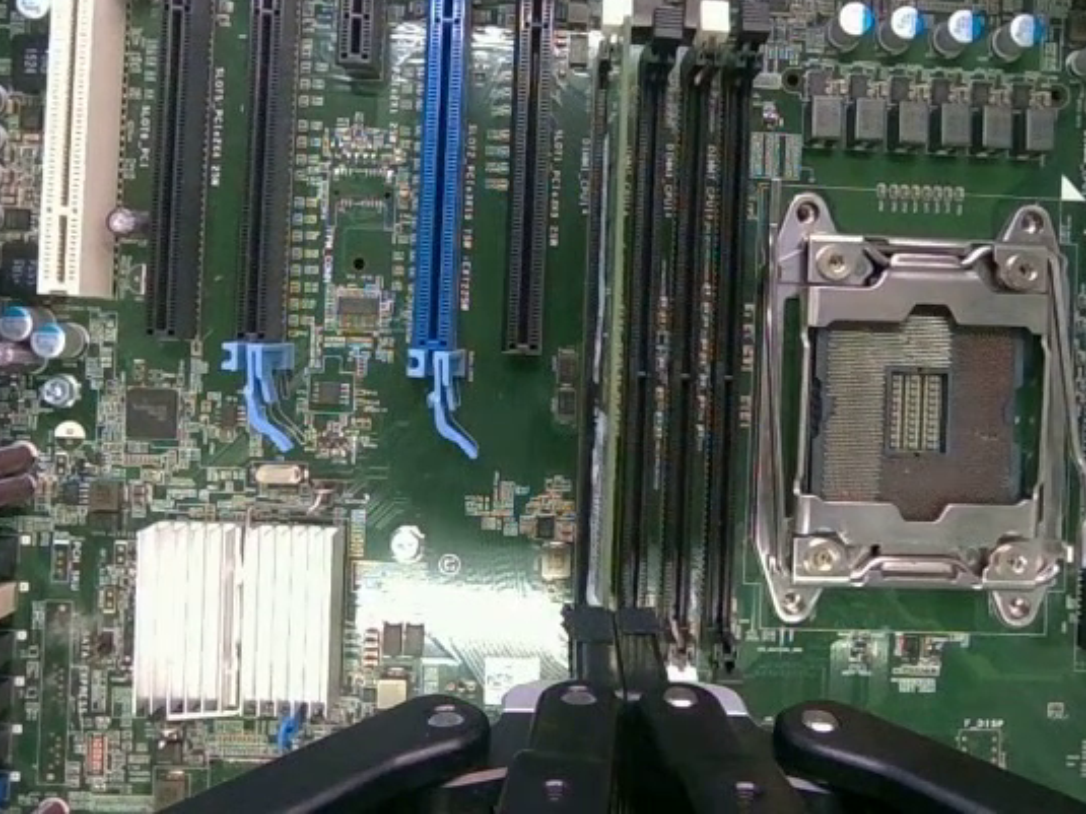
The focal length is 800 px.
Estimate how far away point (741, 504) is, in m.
0.19
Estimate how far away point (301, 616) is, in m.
0.18
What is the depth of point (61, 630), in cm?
18.8
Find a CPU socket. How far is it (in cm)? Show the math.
Location: (920, 423)
Edge pixels: (921, 588), (928, 240)
Span in pixels = √((928 - 921)² + (588 - 240)²) = 348 px
Physical span ≈ 8.4 cm
Depth = focal length · physical span / span in pixels = 800 · 8.4 / 348 = 19.3 cm
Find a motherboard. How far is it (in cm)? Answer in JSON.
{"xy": [500, 236], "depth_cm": 19.3}
